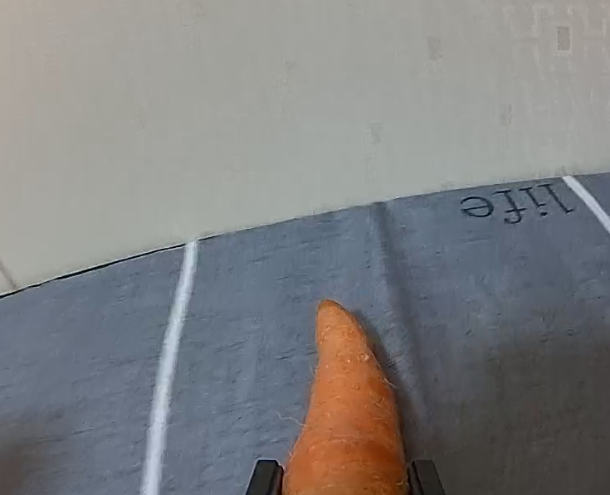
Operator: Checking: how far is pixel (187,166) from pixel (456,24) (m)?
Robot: 0.140
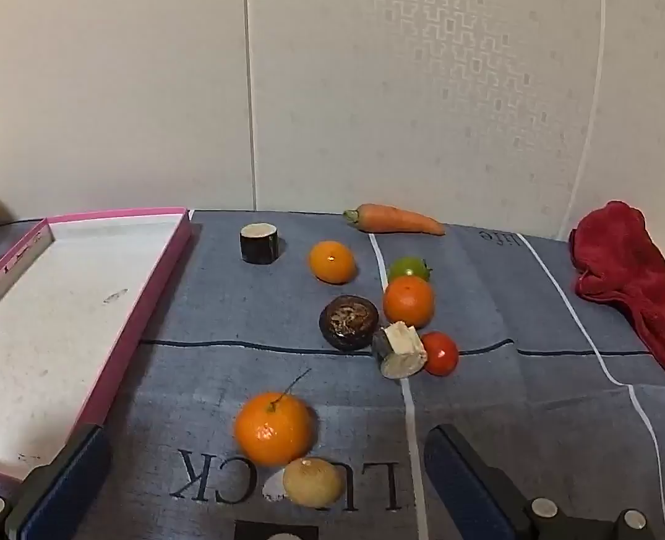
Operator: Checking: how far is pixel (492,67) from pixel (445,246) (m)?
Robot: 0.203
